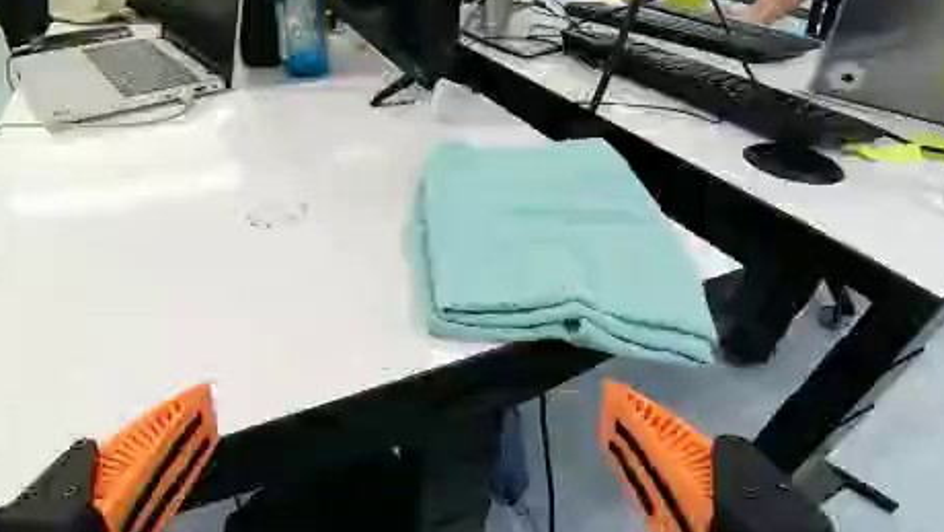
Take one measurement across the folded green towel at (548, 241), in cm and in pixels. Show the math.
Actual size ≈ 22.1 cm
Edges: (409, 226), (691, 257)
Apparent size = √((691 - 409)² + (257 - 226)²) = 284 px
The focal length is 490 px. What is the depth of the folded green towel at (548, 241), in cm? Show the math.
Distance = focal length × actual size / apparent size = 490 × 22.1 / 284 = 38.1 cm
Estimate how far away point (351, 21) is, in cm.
76.4
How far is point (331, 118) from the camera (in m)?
0.61
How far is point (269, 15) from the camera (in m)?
0.71
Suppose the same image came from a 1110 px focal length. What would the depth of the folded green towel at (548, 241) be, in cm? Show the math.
Distance = focal length × actual size / apparent size = 1110 × 22.1 / 284 = 86.4 cm
